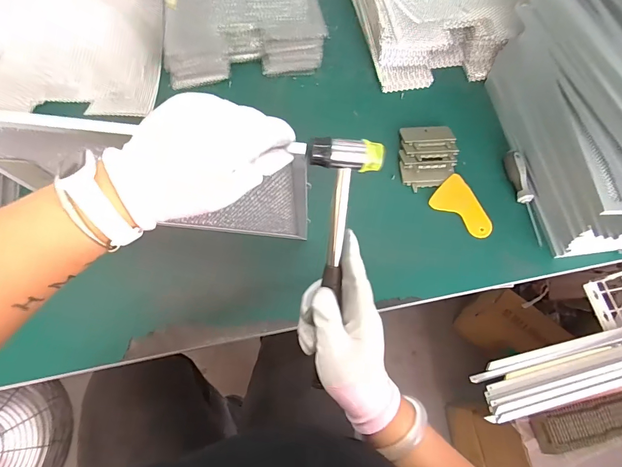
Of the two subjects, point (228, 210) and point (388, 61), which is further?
point (388, 61)

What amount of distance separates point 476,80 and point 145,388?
794 mm

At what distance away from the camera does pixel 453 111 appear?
0.636 metres

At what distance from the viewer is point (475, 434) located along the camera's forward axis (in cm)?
94.9

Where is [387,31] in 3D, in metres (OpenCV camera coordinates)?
(0.119, -0.311, 0.562)

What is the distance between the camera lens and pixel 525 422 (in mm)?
834

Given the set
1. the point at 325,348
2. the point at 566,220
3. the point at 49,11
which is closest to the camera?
the point at 325,348

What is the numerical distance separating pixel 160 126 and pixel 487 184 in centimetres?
48.9

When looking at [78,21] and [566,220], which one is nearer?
[566,220]

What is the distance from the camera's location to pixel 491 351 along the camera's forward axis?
106.0cm

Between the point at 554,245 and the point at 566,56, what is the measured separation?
255 millimetres

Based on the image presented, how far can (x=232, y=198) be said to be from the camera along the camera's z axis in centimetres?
29.3

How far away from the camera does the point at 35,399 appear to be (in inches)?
36.48

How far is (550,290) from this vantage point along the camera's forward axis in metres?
1.041

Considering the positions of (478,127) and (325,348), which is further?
(478,127)

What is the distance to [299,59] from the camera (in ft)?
2.078

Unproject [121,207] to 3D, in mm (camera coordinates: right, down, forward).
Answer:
(-132, -18, 257)

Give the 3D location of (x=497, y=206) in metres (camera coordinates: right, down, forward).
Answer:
(0.286, -0.041, 0.557)

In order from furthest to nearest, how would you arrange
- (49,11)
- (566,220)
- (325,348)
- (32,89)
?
(49,11), (32,89), (566,220), (325,348)

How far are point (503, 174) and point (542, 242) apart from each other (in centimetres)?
11.9

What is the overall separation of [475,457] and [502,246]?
0.713 metres

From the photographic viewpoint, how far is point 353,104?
627 millimetres

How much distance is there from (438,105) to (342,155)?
0.428 m
